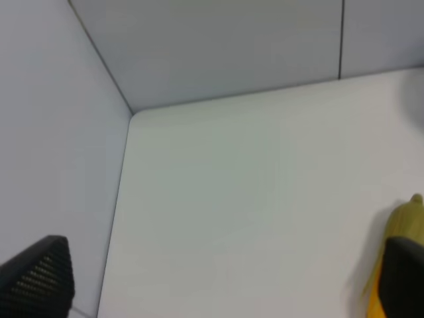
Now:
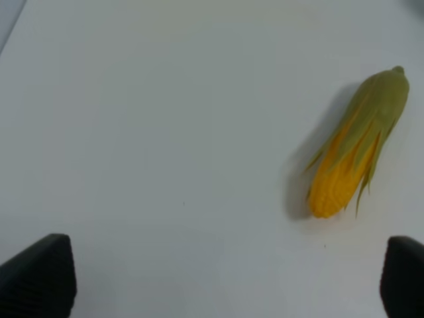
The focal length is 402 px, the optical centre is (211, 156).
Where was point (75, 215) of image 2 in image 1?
out of view
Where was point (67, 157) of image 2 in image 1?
out of view
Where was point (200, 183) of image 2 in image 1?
out of view
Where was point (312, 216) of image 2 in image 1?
out of view
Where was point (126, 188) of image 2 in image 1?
out of view
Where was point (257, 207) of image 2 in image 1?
out of view
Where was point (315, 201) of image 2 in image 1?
out of view
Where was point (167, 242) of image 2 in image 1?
out of view
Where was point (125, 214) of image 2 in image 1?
out of view
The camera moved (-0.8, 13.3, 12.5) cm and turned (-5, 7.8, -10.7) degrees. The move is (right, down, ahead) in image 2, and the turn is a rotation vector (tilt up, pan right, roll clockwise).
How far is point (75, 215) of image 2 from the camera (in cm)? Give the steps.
In image 1: out of view, so can't triangulate
Estimated depth ≈ 31.0 cm
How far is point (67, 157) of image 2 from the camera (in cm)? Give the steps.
In image 1: out of view, so can't triangulate
Estimated depth ≈ 32.8 cm
